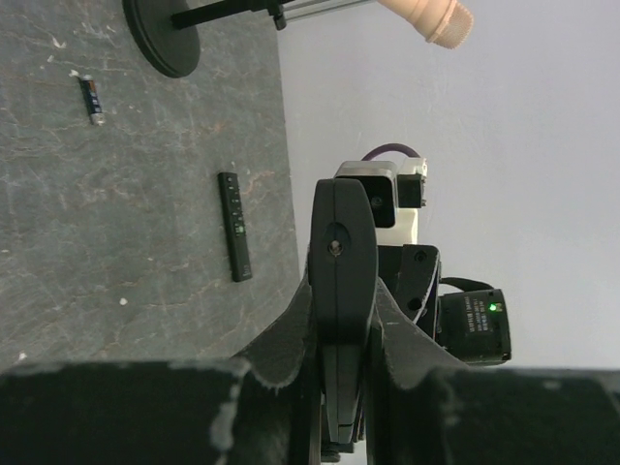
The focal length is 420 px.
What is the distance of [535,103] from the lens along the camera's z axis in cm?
74.9

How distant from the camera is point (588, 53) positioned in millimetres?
718

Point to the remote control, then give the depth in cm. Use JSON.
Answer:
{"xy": [235, 229], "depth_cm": 59.1}

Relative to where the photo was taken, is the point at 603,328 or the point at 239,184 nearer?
the point at 239,184

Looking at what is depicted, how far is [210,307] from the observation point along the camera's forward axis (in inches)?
20.90

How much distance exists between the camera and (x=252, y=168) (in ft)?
2.265

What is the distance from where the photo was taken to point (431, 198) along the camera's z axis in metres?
0.813

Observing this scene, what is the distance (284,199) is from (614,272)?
0.624 m

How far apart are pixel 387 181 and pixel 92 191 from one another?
0.264 metres

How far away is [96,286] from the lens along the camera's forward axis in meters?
0.372

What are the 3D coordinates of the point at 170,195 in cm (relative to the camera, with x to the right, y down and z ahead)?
(-15.4, -4.2, 48.0)

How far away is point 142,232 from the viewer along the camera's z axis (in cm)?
43.4

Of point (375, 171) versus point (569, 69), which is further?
point (569, 69)

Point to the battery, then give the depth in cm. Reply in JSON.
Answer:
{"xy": [91, 100], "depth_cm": 38.7}

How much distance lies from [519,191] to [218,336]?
596 millimetres

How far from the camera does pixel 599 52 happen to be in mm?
712

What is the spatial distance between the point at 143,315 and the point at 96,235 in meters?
0.092

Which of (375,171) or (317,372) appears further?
(375,171)

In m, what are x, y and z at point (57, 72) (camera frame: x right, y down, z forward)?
(-0.206, -0.132, 0.362)
